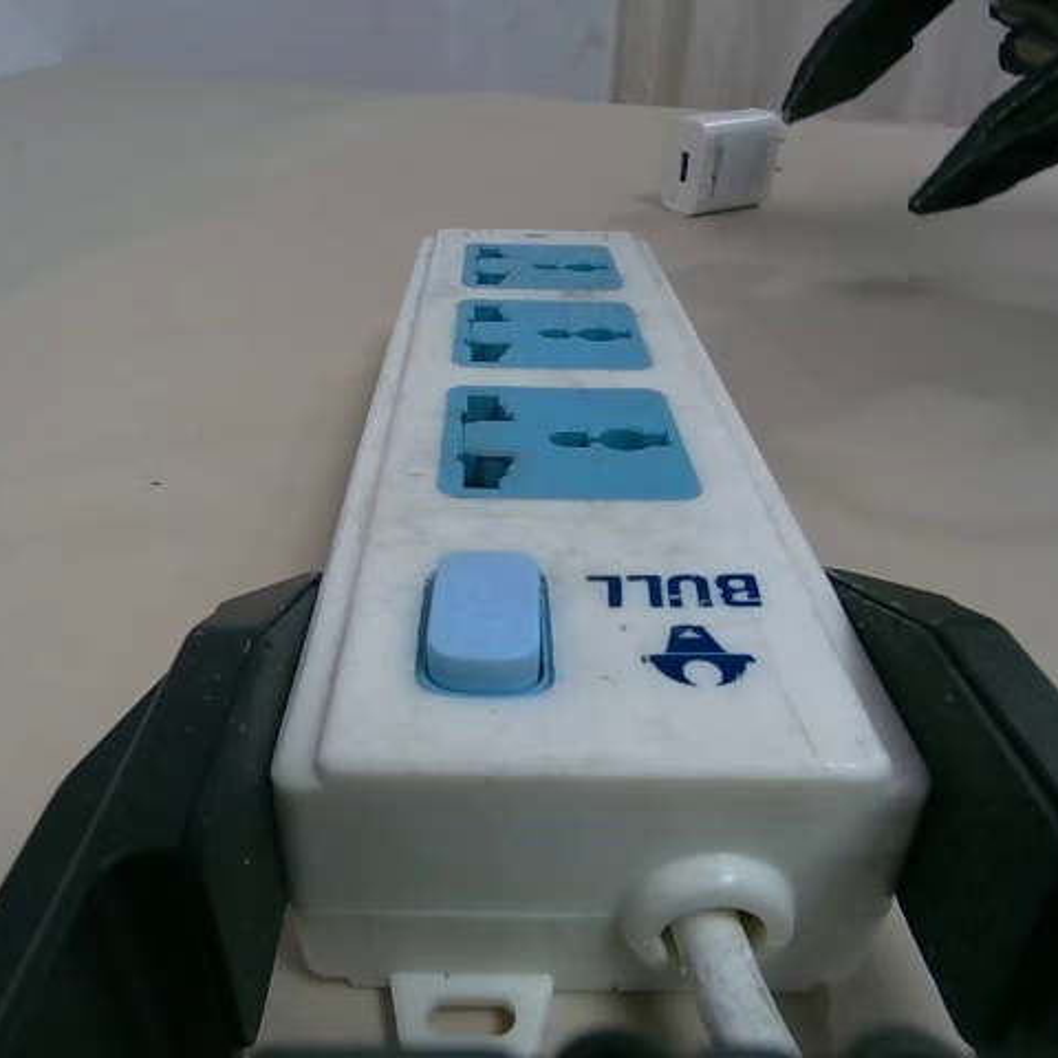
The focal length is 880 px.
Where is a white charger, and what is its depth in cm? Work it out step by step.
Pixel: (726, 162)
Edges: (666, 162), (774, 162)
Size in the image = 774 - 666 = 108 px
Actual size ≈ 4.7 cm
Depth = focal length × actual size / size in the image = 880 × 4.7 / 108 = 38.3 cm
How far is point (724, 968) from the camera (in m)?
0.075
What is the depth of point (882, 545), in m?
0.166
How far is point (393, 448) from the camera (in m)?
0.121
